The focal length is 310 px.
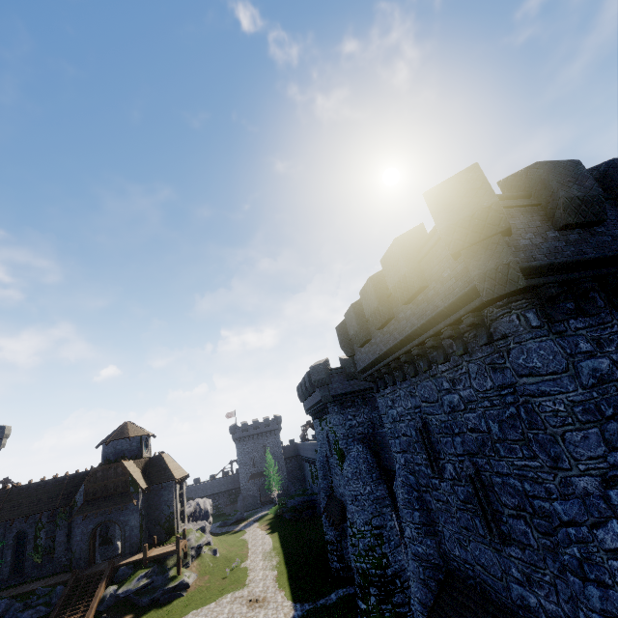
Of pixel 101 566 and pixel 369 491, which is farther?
pixel 101 566

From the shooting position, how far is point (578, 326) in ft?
23.5

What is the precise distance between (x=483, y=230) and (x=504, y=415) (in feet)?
15.1

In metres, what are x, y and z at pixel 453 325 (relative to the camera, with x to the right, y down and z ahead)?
(4.15, 0.49, 8.89)

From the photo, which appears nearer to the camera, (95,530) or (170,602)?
(170,602)

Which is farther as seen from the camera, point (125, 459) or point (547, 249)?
point (125, 459)

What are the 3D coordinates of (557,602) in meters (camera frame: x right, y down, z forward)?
(5.63, 6.64, 7.00)

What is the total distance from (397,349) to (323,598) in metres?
24.4

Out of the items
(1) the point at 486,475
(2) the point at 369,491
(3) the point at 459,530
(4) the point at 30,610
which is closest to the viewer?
(1) the point at 486,475

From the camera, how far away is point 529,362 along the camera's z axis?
691 centimetres

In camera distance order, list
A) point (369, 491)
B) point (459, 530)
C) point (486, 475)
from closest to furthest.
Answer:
point (486, 475) < point (459, 530) < point (369, 491)

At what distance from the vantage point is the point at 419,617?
12.0m

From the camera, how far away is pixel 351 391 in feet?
83.1

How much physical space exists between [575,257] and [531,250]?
3.61ft

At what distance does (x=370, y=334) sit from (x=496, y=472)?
22.5ft

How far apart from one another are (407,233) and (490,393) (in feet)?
17.2

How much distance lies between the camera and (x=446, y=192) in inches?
301

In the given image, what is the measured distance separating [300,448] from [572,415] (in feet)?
219

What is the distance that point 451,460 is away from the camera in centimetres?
1015

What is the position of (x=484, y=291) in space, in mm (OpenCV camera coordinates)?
(4050, -413, 7141)

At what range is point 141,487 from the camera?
3403 centimetres

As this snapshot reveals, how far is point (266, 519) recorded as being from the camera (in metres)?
52.3

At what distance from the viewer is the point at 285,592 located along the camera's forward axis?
25859mm
